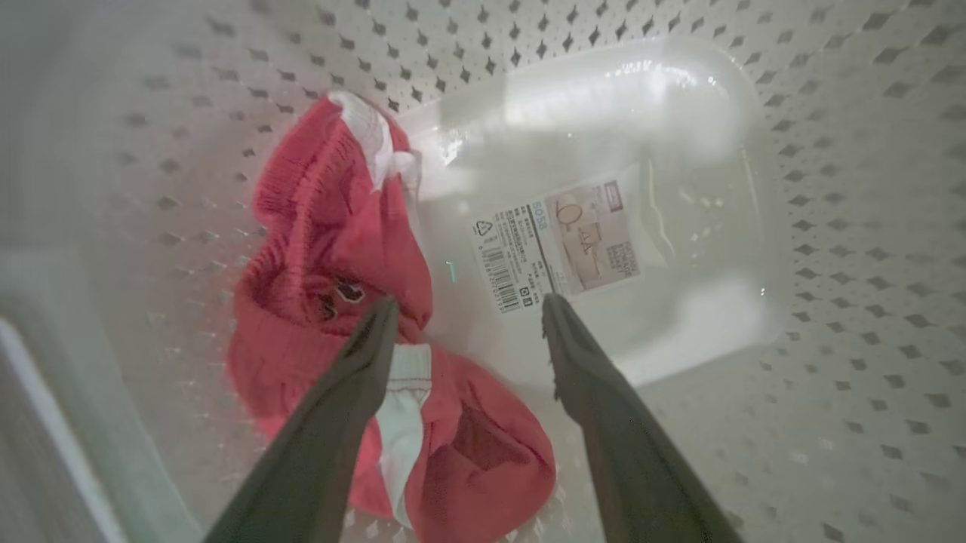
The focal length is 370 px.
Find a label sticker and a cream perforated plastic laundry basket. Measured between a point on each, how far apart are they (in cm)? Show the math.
Label sticker: pixel (552, 243), depth ≈ 21.8 cm
Cream perforated plastic laundry basket: pixel (159, 89), depth ≈ 10.3 cm
Offset across the image ≈ 14.0 cm
Depth offset = 21.8 - 10.3 = 11.5 cm
Total distance = √(offset across the image² + depth offset²) = √(14.0² + 11.5²) = 18.1 cm
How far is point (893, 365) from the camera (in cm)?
13.5
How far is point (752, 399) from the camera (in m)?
0.184
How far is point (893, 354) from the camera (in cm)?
13.6
